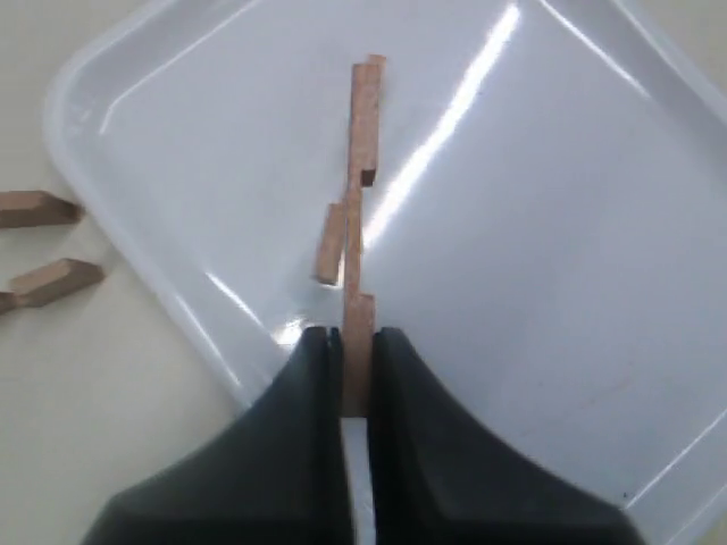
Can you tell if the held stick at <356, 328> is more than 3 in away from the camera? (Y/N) Y.
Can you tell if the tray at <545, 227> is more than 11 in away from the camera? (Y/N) N.
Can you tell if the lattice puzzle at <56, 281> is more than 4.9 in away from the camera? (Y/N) Y.
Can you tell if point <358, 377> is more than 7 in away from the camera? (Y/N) N.
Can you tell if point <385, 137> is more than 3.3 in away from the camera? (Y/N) Y.
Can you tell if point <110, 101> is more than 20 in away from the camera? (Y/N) N.
